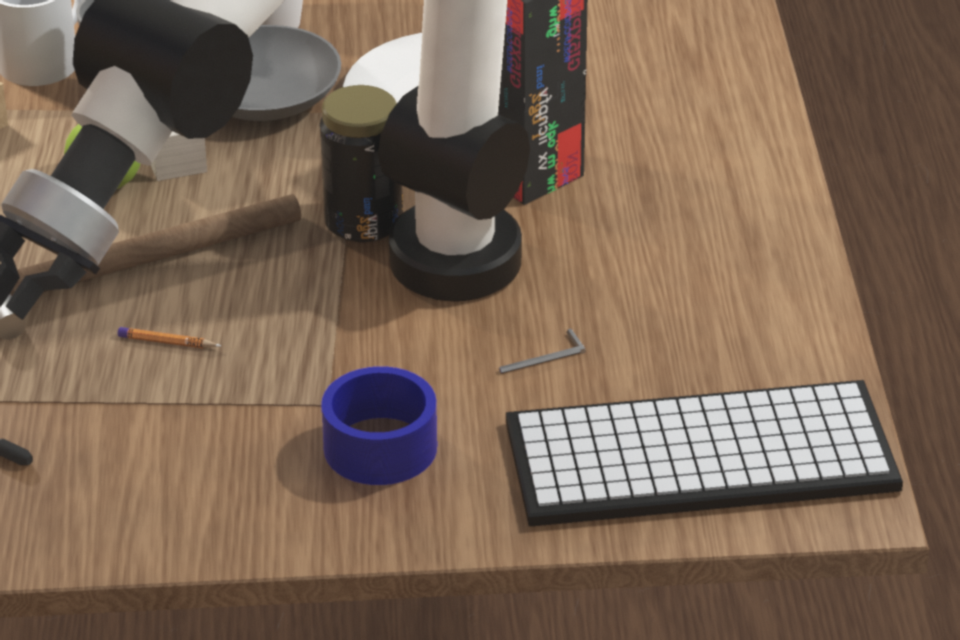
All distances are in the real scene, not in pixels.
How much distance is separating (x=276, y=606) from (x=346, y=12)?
2.837ft

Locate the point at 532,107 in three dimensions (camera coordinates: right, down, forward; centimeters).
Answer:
(4.7, -18.9, 251.1)

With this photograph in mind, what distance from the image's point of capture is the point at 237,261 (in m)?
2.503

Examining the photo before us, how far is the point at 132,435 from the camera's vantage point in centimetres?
231.8

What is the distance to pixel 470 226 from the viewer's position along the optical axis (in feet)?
7.999

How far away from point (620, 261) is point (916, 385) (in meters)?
1.303

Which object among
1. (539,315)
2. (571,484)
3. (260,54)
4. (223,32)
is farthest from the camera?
(260,54)

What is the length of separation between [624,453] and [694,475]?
61 millimetres

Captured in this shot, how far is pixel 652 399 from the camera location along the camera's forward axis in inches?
91.68

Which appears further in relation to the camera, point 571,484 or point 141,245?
point 141,245

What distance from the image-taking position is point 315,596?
2195 millimetres

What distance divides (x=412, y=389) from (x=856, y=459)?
14.27 inches

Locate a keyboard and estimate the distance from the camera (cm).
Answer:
[700,452], 227.1 cm

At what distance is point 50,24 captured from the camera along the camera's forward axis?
2698 mm

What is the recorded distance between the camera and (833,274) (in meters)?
2.486

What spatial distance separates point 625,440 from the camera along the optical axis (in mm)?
2283

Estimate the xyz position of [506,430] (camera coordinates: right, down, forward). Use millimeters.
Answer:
(22, 91, 2320)

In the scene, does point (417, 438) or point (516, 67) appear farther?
point (516, 67)
